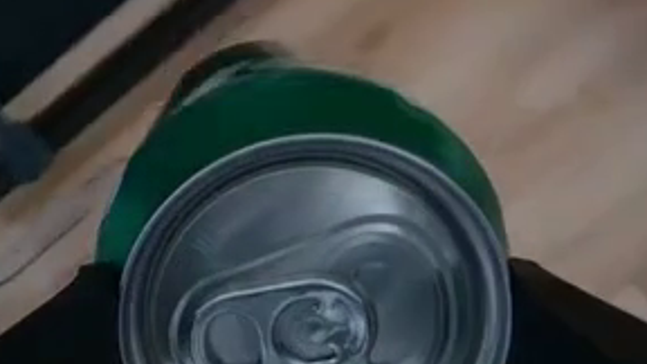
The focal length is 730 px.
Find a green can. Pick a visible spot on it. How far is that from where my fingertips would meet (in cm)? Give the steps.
Where the fingertips would meet: at (290, 302), depth ≈ 11.0 cm
Green can: at (304, 239), depth ≈ 9.6 cm
Forward = object depth − fingertip depth = 9.6 − 11.0 = -1.4 cm
Right of the fingertips ≈ 0.1 cm
Down from the fingertips ≈ -1.1 cm
Straight-line distance = √(forward² + right² + down²) = √((-1.4)² + 0.1² + (-1.1)²) = 1.8 cm
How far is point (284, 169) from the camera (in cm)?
9.3
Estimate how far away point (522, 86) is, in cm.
39.5
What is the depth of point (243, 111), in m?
0.099
